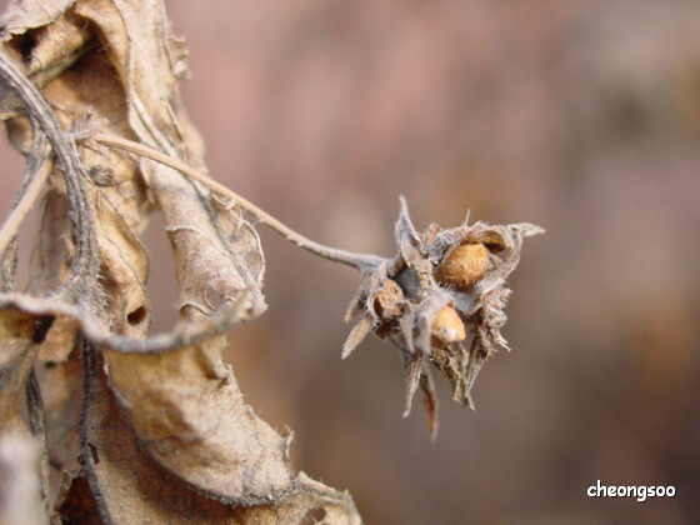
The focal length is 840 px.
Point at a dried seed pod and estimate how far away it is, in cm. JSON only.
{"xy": [463, 265], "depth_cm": 5.1}
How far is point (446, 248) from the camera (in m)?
0.052
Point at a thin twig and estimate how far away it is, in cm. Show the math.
Position in the image: (248, 206)
Edge pixels: (98, 134), (373, 269)
Size in the image = √((373 − 98)² + (269 − 134)²) = 306 px
Physical size ≈ 2.0 cm
Depth = focal length × physical size ÷ size in the image = 840 × 2.0 ÷ 306 = 5.5 cm
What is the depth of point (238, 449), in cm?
4.8
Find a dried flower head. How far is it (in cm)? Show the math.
Position in the image: (440, 301)
Edge pixels: (405, 414), (483, 224)
Size in the image = √((483 − 405)² + (414 − 224)²) = 205 px
Physical size ≈ 1.3 cm
Depth = focal length × physical size ÷ size in the image = 840 × 1.3 ÷ 205 = 5.3 cm
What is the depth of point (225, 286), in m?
0.052
